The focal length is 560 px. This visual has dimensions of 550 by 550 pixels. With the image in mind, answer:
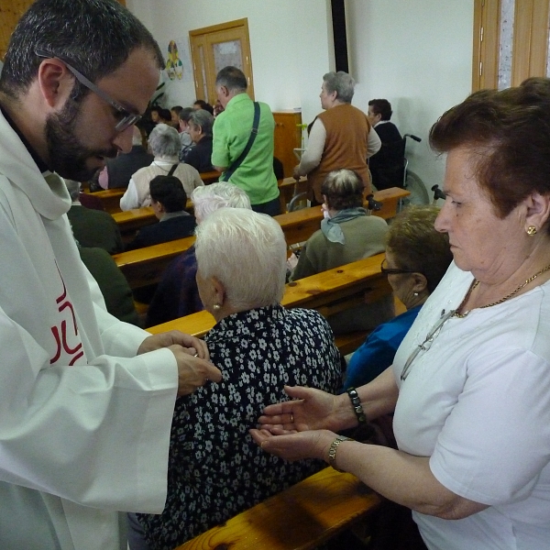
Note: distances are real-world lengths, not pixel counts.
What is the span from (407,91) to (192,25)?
4373 millimetres

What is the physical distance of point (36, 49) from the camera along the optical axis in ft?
3.28

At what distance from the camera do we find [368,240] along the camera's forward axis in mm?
2652

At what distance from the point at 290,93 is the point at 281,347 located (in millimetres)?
6498

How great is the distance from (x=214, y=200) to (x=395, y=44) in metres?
4.16

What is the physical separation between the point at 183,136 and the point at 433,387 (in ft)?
19.3

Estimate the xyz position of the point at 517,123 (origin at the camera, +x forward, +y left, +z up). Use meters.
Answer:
(0.90, -0.39, 0.24)

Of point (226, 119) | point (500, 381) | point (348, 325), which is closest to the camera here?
point (500, 381)

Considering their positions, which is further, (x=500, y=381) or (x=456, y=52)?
(x=456, y=52)

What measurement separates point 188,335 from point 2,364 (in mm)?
479

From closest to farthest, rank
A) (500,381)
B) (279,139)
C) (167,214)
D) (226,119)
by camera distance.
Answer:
(500,381) → (167,214) → (226,119) → (279,139)

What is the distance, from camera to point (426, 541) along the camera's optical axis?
1.17 m

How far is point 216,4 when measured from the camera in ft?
26.5

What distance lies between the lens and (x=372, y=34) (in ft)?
19.7

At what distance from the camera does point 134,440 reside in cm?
106

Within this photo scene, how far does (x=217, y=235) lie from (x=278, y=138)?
249 inches

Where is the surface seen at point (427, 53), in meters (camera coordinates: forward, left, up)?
(5.50, -1.50, 2.18)

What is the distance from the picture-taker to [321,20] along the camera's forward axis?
20.4 feet

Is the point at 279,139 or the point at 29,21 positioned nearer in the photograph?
the point at 29,21

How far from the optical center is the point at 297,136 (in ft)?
23.6

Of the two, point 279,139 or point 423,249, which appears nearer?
point 423,249

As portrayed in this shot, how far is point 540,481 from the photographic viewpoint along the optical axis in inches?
36.8

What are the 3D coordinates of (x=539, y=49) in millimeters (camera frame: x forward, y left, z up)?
(4449, -2107, 1800)
